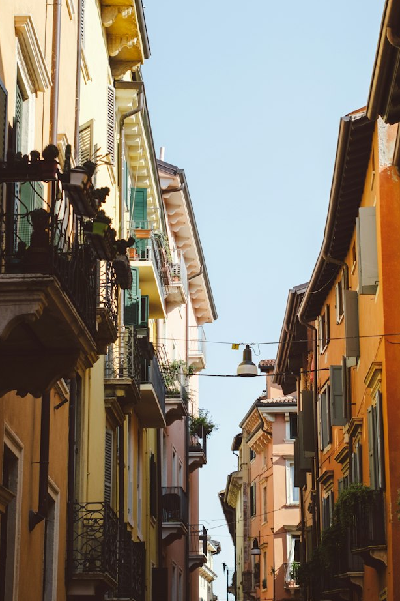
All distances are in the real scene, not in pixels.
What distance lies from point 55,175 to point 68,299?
1245 millimetres

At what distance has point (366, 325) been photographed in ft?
81.8

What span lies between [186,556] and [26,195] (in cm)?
3018

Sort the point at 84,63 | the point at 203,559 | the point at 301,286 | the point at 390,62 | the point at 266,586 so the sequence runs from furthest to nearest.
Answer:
the point at 266,586, the point at 203,559, the point at 301,286, the point at 84,63, the point at 390,62

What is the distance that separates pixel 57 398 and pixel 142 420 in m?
14.0

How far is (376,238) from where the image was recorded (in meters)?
22.6

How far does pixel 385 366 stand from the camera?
72.0ft

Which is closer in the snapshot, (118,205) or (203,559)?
(118,205)

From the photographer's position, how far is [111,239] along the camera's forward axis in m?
11.4

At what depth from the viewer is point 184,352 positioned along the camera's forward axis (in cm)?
4388

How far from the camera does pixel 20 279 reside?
8.74m

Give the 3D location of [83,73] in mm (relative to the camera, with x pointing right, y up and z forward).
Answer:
(-1799, 3481, 18937)

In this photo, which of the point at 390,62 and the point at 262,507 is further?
the point at 262,507

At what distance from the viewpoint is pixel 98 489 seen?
21.2 m

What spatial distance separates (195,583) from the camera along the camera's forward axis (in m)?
49.4

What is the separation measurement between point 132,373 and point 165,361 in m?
10.1

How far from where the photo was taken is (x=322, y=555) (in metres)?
28.4

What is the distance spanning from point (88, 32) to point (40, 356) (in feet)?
35.2

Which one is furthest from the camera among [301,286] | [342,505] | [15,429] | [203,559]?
[203,559]

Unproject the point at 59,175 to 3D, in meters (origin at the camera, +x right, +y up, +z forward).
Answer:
(-1.09, 0.98, 9.64)

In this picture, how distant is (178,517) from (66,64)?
21.0 metres

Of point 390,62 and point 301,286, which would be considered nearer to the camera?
point 390,62

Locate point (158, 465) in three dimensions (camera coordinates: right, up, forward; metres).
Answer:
(-1.13, -4.50, 34.05)
